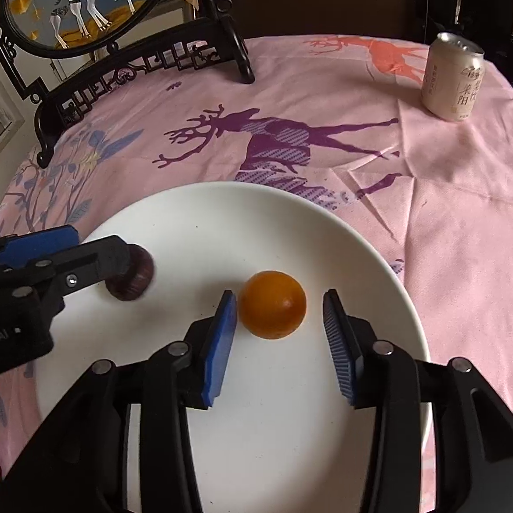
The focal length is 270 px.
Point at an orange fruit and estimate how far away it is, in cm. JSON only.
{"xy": [272, 304], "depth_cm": 12.1}
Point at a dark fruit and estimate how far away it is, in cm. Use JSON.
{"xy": [134, 279], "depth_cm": 15.0}
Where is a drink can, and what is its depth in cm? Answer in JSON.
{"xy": [455, 77], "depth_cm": 19.3}
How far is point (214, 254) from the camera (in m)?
0.175
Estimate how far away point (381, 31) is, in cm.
70.6
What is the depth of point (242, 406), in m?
0.127
